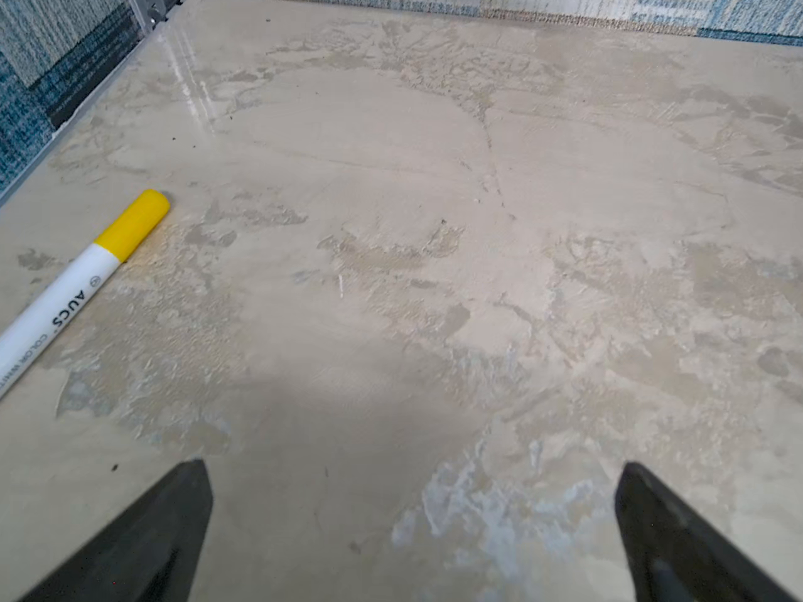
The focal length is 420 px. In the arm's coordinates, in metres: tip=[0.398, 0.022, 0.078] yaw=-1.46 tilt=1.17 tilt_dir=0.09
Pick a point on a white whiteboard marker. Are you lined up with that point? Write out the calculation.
White whiteboard marker: pixel (17, 338)
Where the gripper would land, going straight down: (404, 534)
Offset right in the image ≈ -0.154 m
Offset up in the image ≈ 0.060 m
Image right, in the arm's axes = (cos(yaw), sin(yaw)) = (cos(-1.46), sin(-1.46)) = (0.111, -0.994)
Image up, in the arm's axes = (-sin(yaw), cos(yaw)) = (0.994, 0.111)
Move = offset right × image right + offset up × image up = -0.154 × (0.111, -0.994) + 0.060 × (0.994, 0.111) = (0.043, 0.160) m
New position = tip + move = (0.398, 0.022) + (0.043, 0.160) = (0.441, 0.182) m
Distance to move = √(0.043² + 0.160²) = 0.166 m
Lined up (within 0.02 m)? 0.166 ≥ 0.02, so no
